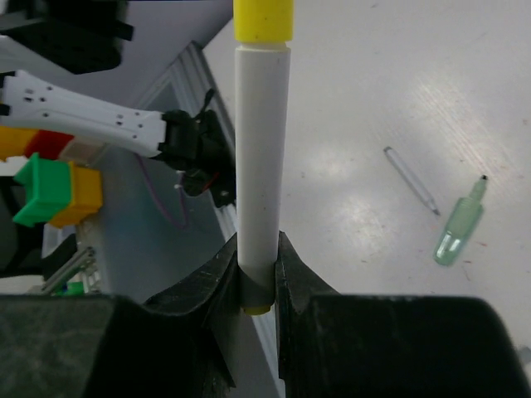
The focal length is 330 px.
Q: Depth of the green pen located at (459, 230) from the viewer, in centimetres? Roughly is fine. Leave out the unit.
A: 38
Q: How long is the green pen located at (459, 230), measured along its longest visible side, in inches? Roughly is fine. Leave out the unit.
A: 5
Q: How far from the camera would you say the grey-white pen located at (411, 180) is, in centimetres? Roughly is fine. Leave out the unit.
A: 43
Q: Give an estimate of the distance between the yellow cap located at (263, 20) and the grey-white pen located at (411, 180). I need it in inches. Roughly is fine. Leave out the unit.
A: 16
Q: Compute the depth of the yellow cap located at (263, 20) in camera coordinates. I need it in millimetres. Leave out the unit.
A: 73
